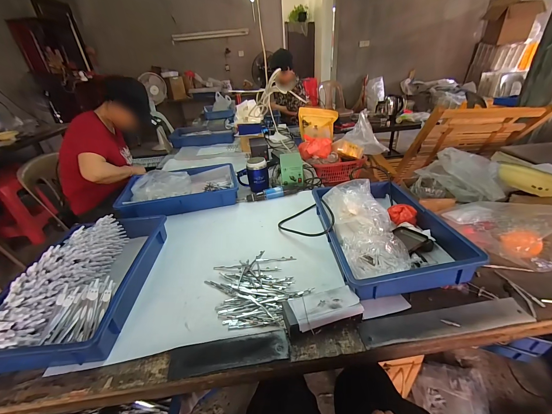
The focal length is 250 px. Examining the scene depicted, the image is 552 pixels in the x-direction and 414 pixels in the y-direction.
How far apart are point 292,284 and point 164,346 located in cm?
29.8

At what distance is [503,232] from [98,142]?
156.5cm

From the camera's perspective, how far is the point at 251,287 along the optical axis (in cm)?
59.0

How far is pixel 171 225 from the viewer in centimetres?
86.8

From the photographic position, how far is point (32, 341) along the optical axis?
479 mm

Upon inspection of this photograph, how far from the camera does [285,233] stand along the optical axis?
0.793 metres

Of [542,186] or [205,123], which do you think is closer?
[542,186]

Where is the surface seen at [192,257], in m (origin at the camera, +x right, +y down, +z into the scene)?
(-0.239, 0.145, 0.713)

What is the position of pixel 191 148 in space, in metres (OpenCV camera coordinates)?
(-0.602, -0.417, 1.770)

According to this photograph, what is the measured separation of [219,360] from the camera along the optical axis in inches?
18.07

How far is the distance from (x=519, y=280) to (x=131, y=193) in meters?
1.229

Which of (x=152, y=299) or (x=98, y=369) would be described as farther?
(x=152, y=299)

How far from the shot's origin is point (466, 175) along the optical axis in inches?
33.60

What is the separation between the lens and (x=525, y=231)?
53.2cm

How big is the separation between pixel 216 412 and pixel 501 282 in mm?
1072

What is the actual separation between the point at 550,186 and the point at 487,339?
0.464 m

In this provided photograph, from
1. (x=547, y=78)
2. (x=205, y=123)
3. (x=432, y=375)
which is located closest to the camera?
(x=432, y=375)

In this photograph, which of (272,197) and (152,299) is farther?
(272,197)

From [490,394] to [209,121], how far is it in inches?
113.77

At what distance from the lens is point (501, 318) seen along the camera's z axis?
49.4 centimetres

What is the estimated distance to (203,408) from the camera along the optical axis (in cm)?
99.7

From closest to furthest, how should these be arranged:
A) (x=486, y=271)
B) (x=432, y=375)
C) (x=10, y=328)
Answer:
(x=10, y=328) < (x=486, y=271) < (x=432, y=375)

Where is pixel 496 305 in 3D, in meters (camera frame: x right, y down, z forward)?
(0.456, 0.204, 0.515)
